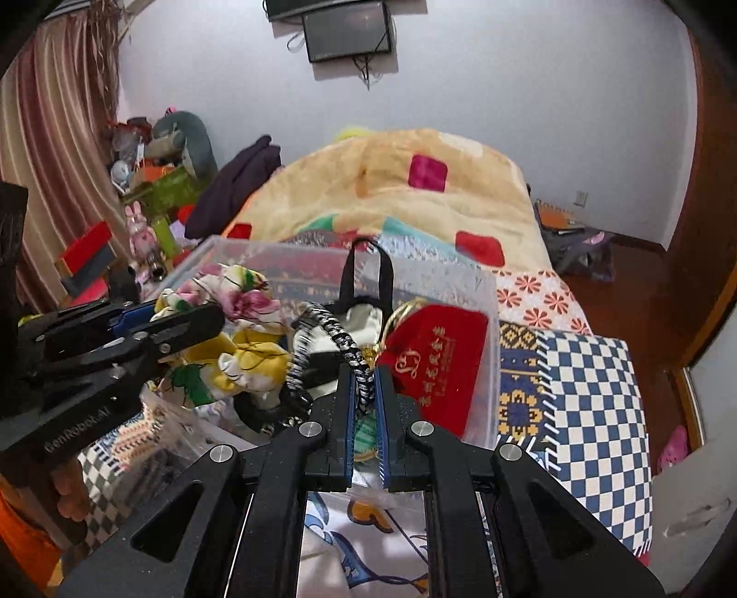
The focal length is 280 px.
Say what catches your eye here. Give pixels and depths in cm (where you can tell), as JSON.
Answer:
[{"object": "clear bin", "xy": [488, 322]}, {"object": "braided cord", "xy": [343, 343]}, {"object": "red pouch", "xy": [438, 363], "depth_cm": 14.8}]

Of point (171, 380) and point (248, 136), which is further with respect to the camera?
point (248, 136)

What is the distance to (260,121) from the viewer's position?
128.0 centimetres

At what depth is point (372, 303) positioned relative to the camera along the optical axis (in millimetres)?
220

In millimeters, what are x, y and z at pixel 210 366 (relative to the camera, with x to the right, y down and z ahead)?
(-77, 32, 130)

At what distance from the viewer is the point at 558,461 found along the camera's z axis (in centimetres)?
14.7

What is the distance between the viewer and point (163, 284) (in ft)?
0.651

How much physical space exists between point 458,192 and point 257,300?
557 mm

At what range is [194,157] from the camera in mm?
1308

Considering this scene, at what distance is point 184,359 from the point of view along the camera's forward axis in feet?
0.409

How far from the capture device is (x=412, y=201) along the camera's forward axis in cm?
52.6

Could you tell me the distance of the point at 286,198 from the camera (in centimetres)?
65.7

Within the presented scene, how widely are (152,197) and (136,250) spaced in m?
0.523

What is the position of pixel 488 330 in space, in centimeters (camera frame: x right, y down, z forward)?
(7.5, 1.4, 15.5)

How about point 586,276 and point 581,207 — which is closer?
point 586,276

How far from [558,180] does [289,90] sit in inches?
58.97

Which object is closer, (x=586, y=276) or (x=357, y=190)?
(x=357, y=190)

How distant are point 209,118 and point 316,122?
706mm
